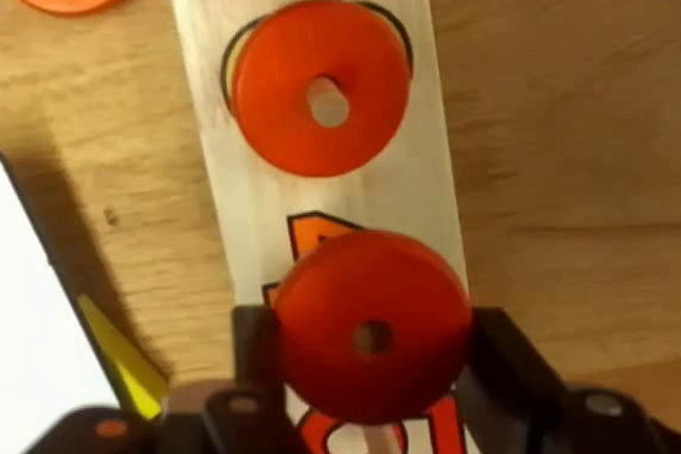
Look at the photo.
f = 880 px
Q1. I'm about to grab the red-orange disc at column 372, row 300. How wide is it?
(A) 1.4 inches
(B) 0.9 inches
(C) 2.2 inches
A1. (A) 1.4 inches

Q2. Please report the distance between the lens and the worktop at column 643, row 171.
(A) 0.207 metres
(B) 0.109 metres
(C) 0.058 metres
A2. (A) 0.207 metres

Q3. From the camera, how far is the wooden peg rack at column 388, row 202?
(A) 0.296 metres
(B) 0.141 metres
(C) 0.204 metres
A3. (C) 0.204 metres

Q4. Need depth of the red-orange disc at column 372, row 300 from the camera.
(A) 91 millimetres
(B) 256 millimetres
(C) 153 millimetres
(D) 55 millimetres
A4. (C) 153 millimetres

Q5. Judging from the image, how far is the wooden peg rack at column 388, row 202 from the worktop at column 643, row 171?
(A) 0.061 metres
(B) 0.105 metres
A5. (A) 0.061 metres

